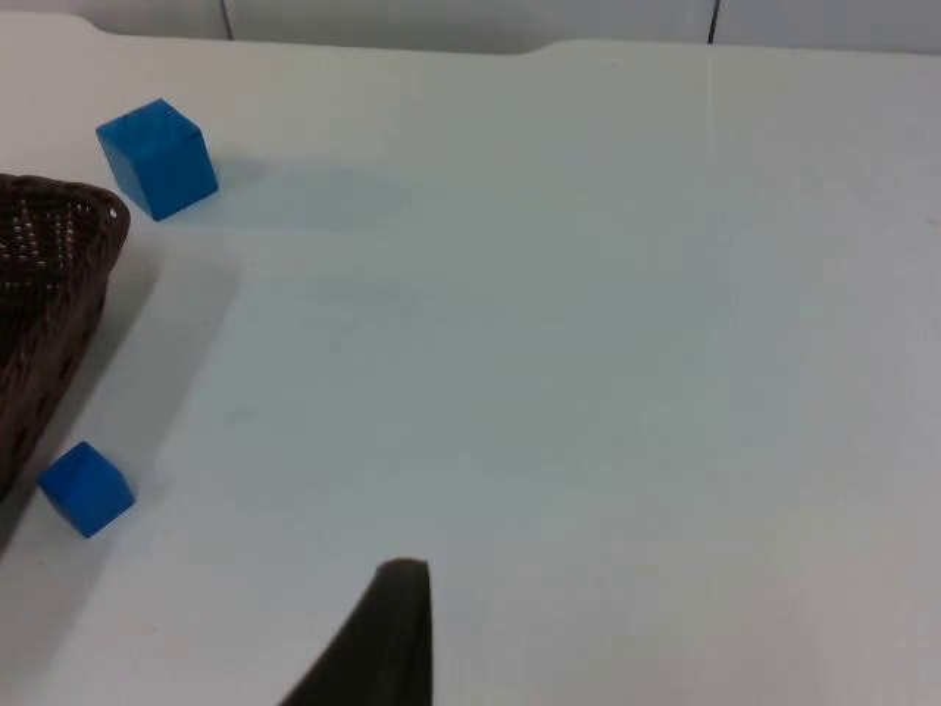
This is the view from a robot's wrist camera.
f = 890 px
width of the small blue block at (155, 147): 6.5 cm
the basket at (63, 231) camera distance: 52.1 cm
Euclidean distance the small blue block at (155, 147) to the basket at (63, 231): 8.6 cm
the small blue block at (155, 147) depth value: 57.0 cm
